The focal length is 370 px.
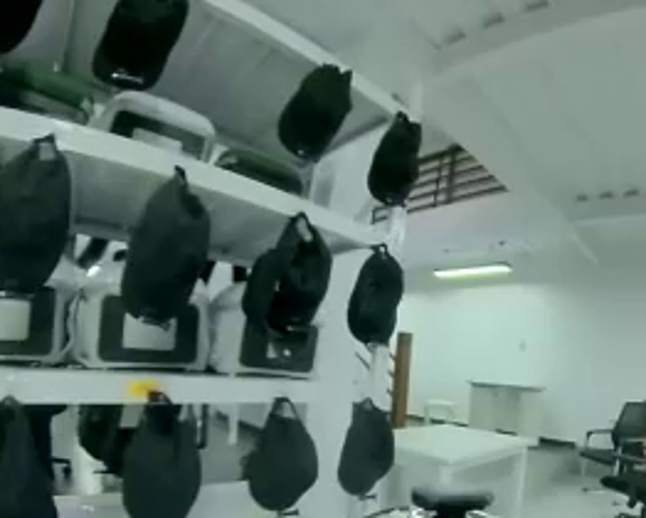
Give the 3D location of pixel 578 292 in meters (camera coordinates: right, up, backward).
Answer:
(2.816, -0.216, -3.617)

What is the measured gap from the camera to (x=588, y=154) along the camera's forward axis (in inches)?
97.74

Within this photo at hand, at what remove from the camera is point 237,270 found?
59.84 inches

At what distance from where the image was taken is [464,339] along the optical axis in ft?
14.921

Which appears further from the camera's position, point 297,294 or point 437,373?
point 437,373

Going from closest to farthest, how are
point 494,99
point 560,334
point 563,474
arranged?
point 494,99
point 563,474
point 560,334

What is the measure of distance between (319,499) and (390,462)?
0.403 meters

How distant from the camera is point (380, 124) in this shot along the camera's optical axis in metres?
1.271

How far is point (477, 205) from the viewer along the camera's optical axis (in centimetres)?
400.0

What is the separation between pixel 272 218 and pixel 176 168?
0.842 ft

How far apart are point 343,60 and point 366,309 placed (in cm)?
143.2

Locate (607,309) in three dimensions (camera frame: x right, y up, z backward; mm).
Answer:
(3027, -366, -3295)

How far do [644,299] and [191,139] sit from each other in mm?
4200

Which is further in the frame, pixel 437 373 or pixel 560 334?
pixel 437 373

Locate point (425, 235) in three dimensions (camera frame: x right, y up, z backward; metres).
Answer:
(1.307, 0.346, -5.011)

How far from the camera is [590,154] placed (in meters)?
2.474

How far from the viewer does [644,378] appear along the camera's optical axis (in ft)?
8.953

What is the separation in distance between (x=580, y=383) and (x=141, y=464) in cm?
412.3

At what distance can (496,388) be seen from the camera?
374.3 cm

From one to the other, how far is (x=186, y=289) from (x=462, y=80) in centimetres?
215.6

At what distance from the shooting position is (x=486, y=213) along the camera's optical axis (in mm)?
4033

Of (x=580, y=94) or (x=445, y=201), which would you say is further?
(x=445, y=201)

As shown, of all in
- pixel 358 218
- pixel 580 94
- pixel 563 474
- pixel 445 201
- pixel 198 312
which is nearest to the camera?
pixel 198 312
